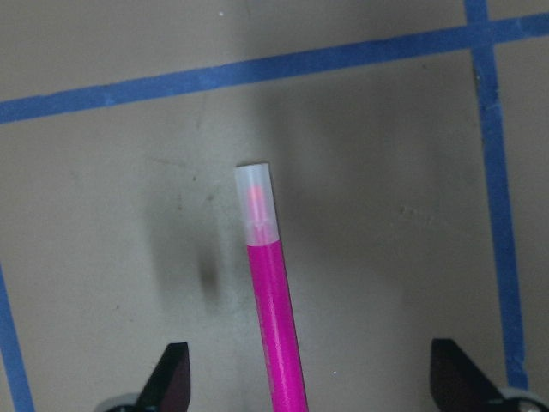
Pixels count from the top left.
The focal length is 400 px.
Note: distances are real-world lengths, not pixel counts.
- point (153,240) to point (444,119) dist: 147 mm
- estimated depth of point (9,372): 197 mm
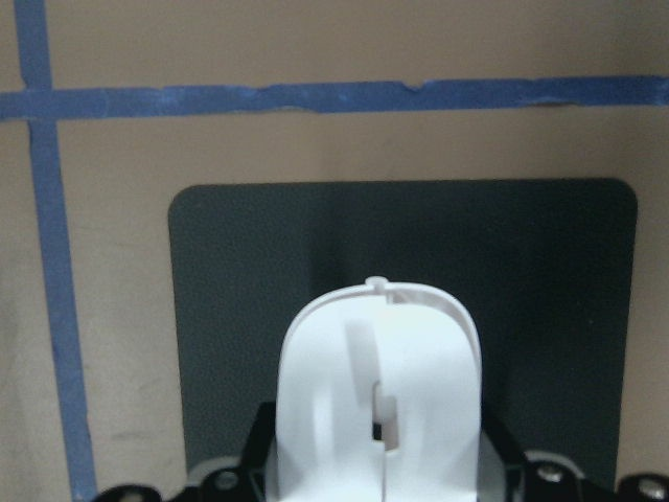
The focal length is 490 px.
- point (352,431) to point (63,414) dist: 119 mm
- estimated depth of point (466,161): 170 mm
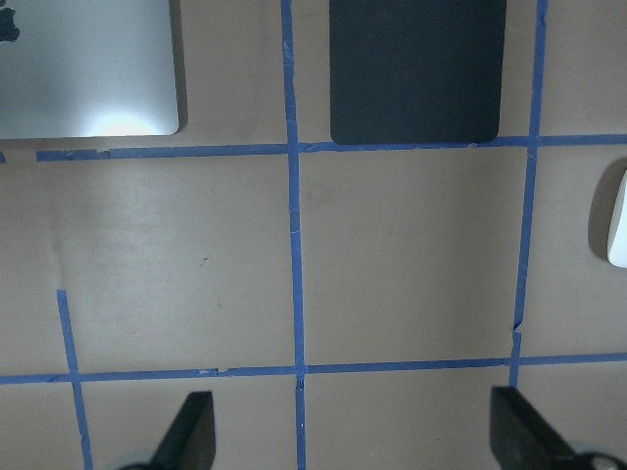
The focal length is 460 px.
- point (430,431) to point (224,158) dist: 381 mm
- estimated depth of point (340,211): 463 mm
